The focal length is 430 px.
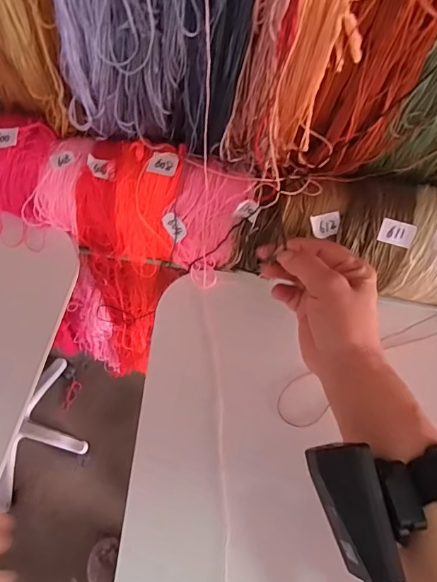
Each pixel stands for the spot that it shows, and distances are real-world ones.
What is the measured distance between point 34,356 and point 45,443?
899mm

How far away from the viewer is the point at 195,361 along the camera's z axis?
0.376 m

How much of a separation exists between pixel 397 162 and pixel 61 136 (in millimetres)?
283

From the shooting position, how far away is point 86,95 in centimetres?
32.5

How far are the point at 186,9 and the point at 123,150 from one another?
0.445 feet

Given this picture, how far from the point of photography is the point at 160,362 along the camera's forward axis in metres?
0.370

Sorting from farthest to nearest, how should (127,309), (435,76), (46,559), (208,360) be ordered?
(46,559)
(127,309)
(208,360)
(435,76)

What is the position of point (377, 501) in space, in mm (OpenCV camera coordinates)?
(83, 114, 252)

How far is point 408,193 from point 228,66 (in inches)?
6.99

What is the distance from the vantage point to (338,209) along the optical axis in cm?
36.0

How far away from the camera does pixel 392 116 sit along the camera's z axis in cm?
32.0

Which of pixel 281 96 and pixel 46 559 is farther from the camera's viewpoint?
pixel 46 559

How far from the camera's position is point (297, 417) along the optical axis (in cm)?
36.9

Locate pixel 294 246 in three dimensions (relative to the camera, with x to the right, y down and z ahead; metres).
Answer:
(0.054, -0.034, 0.337)

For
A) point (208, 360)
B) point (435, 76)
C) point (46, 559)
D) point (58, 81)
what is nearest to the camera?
point (435, 76)

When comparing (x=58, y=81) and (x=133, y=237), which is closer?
(x=58, y=81)

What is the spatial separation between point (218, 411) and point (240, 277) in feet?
0.400

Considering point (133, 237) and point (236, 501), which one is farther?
point (133, 237)

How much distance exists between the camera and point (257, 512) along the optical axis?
1.118 ft

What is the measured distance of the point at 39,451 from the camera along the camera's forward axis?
3.728ft

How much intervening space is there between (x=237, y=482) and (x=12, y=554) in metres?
1.081

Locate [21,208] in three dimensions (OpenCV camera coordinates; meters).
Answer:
(-0.182, -0.076, 0.370)

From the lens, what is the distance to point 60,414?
1.199 m
